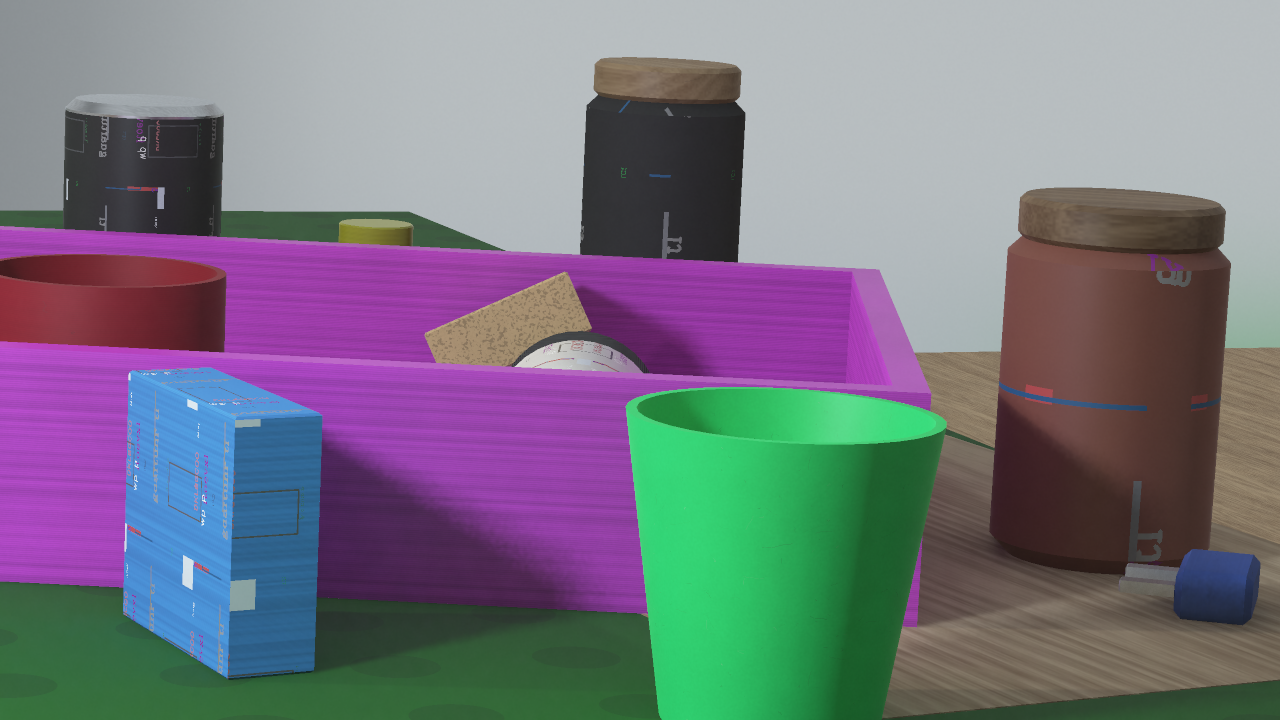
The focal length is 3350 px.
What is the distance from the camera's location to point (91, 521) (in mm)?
1058

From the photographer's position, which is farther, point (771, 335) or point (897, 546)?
point (771, 335)

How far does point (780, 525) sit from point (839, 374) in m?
0.45

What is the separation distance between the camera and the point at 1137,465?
1.14 meters

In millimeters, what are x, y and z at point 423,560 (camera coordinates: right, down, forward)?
(-68, 63, 1058)

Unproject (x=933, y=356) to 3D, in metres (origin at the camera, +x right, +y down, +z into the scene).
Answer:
(0.550, -0.007, 6.285)

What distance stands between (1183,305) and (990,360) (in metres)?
5.16

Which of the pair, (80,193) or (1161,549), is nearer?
(1161,549)

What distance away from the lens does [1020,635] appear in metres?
1.05

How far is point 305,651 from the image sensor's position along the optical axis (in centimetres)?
96.5

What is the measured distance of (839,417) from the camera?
0.96 metres

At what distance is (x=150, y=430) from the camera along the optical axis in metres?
1.00

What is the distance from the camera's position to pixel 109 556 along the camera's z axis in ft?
3.48

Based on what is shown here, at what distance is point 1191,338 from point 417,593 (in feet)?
0.92

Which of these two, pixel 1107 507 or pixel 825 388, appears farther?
pixel 1107 507

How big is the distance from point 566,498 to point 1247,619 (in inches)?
8.82

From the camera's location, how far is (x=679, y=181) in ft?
4.66
